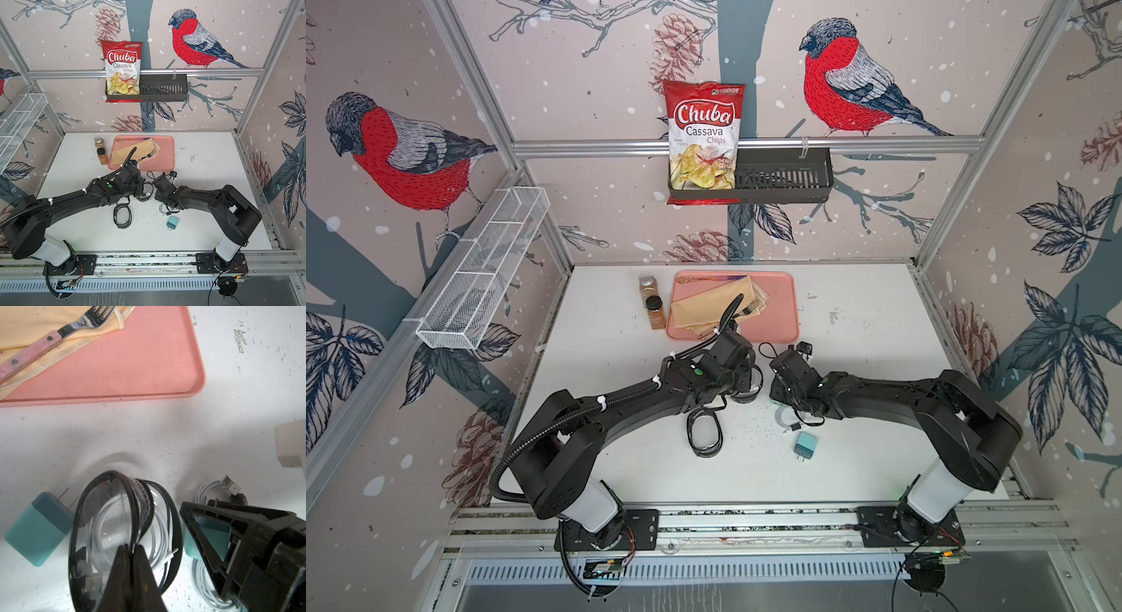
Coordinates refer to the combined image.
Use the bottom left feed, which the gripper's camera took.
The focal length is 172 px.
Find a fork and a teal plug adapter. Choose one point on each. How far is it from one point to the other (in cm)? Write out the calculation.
Fork: pixel (33, 351), depth ≈ 18.7 cm
Teal plug adapter: pixel (39, 528), depth ≈ 14.6 cm
Difference across the image ≈ 16.7 cm
Depth difference = 18.7 − 14.6 = 4.1 cm
Straight-line distance = √(difference across the image² + depth difference²) = √(16.7² + 4.1²) = 17.2 cm
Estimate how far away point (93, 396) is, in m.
0.21
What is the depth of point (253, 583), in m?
0.11
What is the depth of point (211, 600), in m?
0.19
